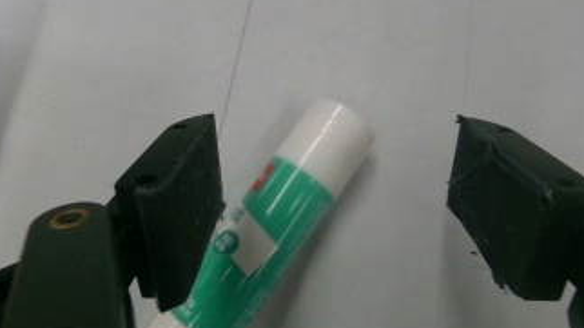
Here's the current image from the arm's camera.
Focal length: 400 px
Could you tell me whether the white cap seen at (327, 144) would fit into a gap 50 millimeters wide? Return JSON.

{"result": true}

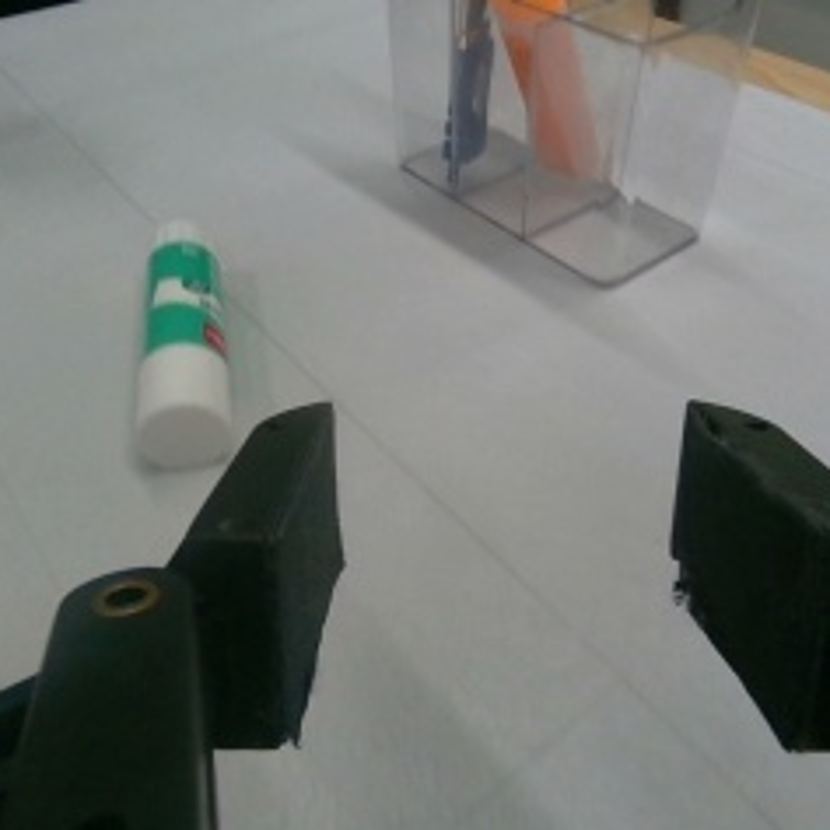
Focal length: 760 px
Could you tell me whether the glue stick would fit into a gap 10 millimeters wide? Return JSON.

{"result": false}

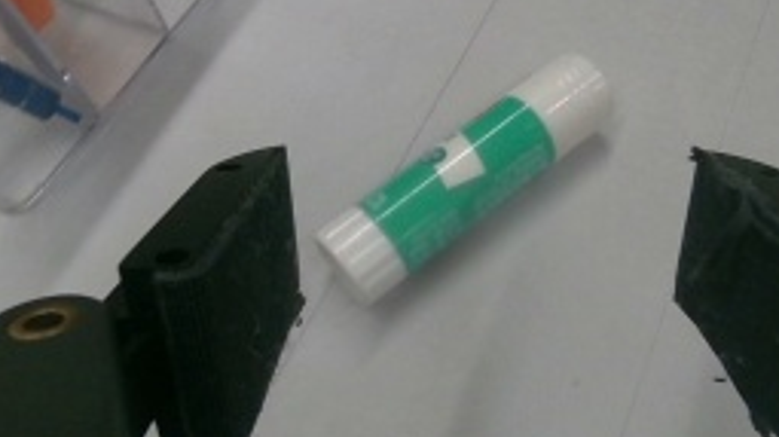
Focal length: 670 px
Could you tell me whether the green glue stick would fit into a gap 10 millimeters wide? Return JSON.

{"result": false}

